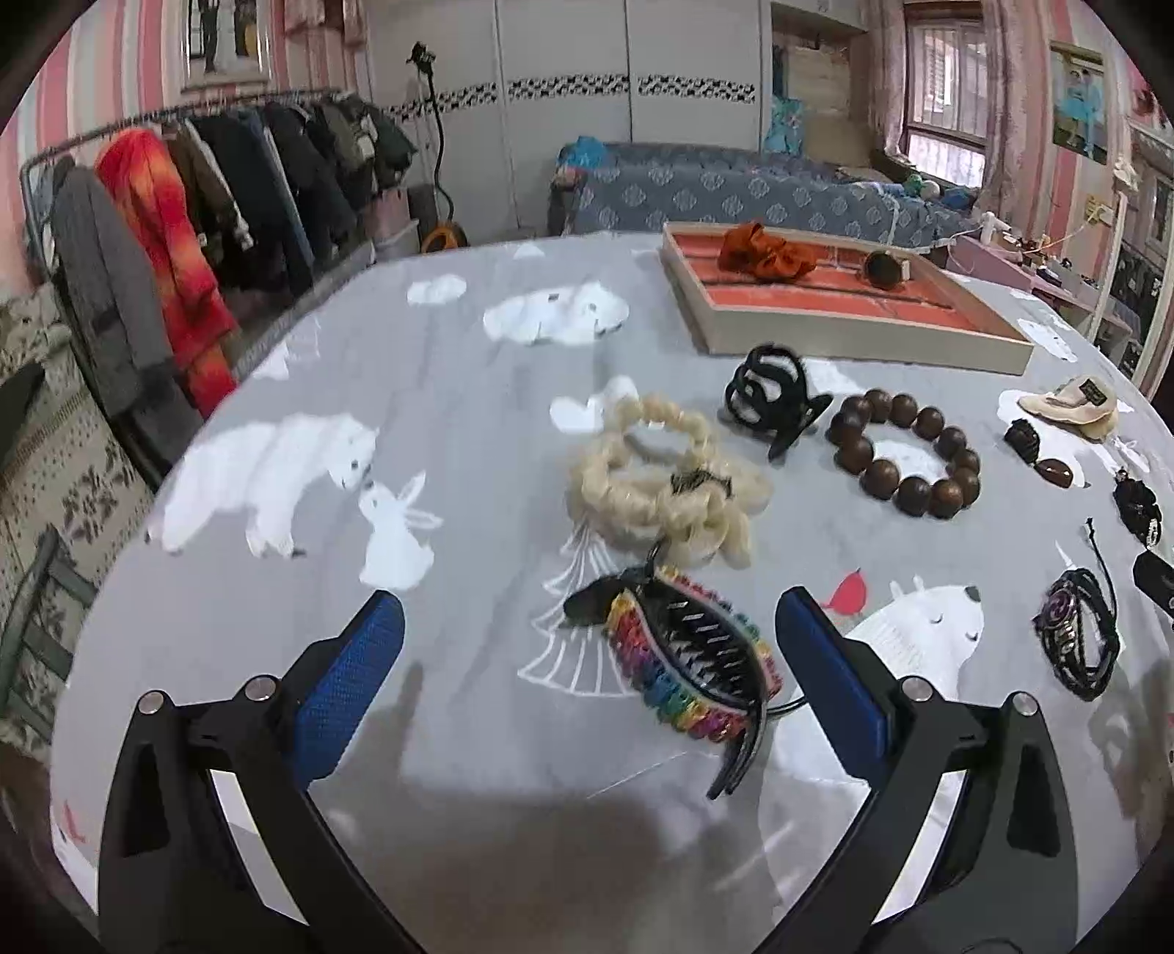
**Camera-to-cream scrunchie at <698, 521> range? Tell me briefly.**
About 168 millimetres from the camera.

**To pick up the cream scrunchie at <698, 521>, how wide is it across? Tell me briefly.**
About 71 millimetres.

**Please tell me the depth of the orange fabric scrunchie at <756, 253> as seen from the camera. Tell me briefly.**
373 millimetres.

